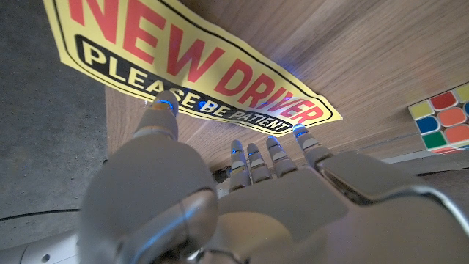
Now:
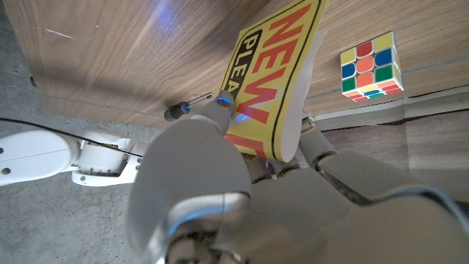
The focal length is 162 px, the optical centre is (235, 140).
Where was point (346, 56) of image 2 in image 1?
[419, 109]
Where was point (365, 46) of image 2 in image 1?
[443, 97]
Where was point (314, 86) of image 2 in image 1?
[372, 137]
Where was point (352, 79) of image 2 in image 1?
[438, 134]
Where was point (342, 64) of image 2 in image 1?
[415, 118]
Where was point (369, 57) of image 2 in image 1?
[455, 108]
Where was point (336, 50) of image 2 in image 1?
[403, 105]
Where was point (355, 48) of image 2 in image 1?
[428, 100]
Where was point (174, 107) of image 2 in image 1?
[218, 171]
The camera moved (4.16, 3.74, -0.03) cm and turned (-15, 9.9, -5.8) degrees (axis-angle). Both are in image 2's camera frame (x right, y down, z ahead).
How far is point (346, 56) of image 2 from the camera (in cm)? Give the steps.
Match in image 1: (419, 109)
Lens distortion: small, but non-square pixels can throw off triangulation
Estimated depth: about 22.6 cm
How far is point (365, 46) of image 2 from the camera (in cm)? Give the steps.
Match in image 1: (443, 97)
Lens distortion: small, but non-square pixels can throw off triangulation
Estimated depth: about 21.0 cm
